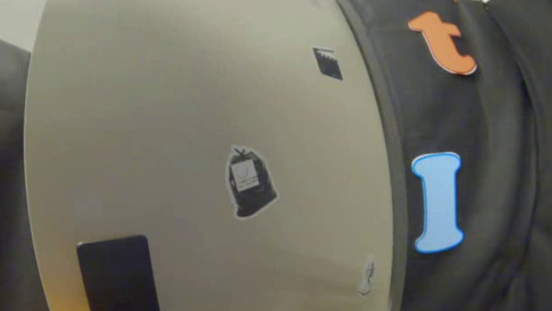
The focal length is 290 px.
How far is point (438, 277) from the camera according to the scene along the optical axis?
0.76 m

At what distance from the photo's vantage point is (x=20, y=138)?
2.596 feet

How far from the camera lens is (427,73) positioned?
0.81 meters

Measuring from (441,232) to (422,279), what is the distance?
0.18m

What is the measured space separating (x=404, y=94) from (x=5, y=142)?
1357mm

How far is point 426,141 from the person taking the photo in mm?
807

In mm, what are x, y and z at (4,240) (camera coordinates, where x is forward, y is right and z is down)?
(622, -890, 285)

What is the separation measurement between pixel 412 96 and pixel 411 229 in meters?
0.45

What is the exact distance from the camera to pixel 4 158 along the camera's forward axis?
28.02 inches

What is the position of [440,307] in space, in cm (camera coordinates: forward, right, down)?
(73.9, 59.1, 52.1)

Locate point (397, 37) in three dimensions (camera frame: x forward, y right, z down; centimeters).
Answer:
(85.0, 42.1, -46.1)

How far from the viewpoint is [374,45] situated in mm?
871

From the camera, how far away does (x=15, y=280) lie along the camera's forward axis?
0.60 metres

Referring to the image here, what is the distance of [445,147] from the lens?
31.02 inches

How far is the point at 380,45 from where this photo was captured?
34.04 inches
